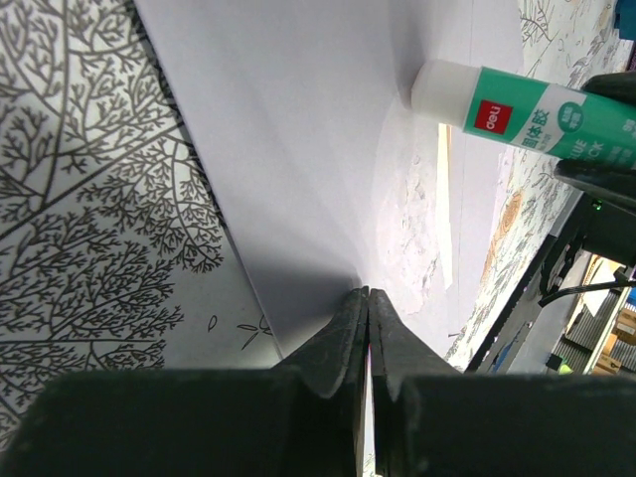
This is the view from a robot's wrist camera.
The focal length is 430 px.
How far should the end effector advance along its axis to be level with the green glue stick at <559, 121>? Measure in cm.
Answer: 1.9 cm
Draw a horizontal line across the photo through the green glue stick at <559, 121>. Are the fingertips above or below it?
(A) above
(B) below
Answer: (B) below
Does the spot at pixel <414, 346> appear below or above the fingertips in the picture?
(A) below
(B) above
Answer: (A) below
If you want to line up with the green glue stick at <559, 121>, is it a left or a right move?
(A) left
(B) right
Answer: (B) right
